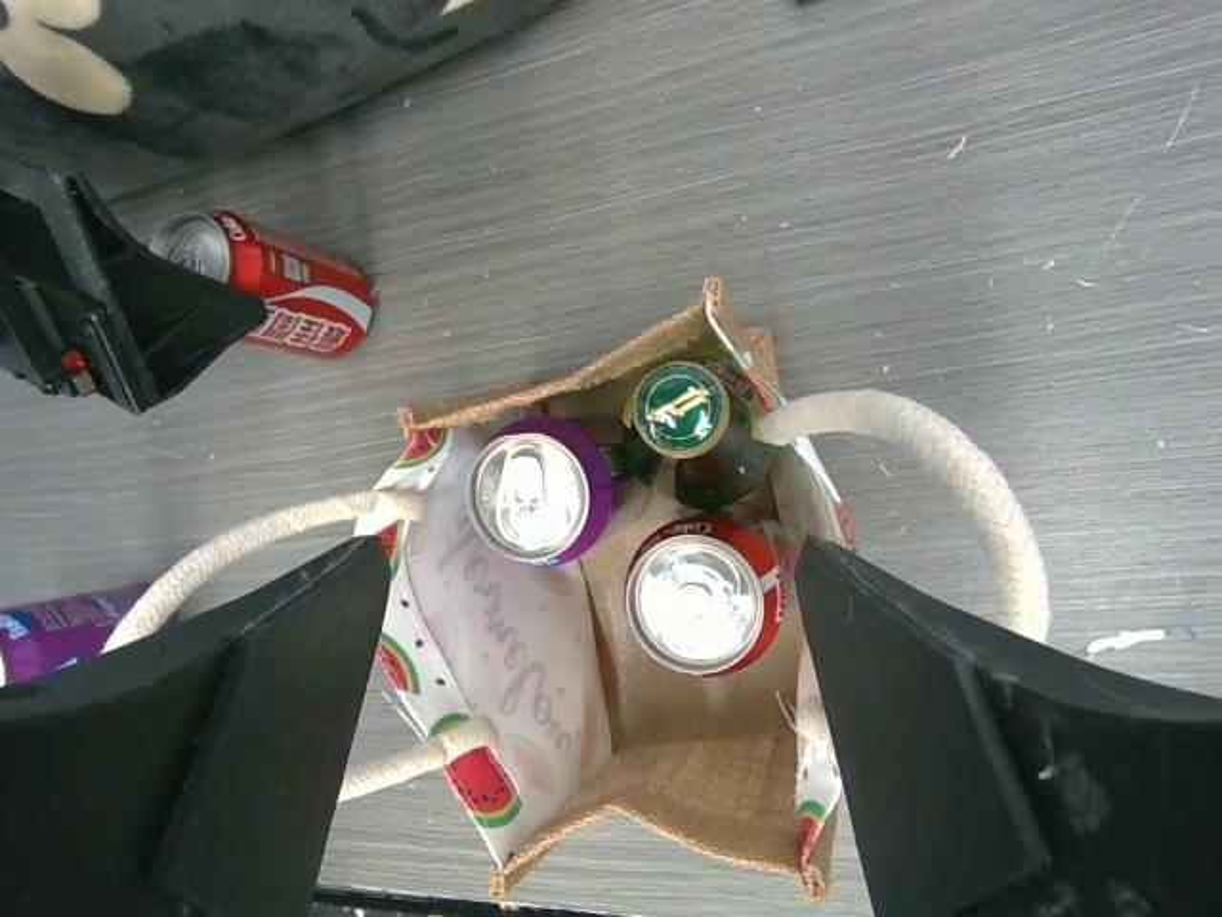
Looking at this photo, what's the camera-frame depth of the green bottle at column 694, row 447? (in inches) Close to 8.5 in.
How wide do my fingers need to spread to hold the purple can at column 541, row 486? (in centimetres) The purple can at column 541, row 486: about 6.2 cm.
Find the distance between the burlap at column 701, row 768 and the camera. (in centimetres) Estimated at 31.4 cm.
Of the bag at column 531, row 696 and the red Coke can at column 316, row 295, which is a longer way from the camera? The red Coke can, it's more distant.
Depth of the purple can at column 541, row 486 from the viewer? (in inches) Around 12.1 in.
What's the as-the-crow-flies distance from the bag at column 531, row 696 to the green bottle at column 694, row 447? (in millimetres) It comes to 183 mm.
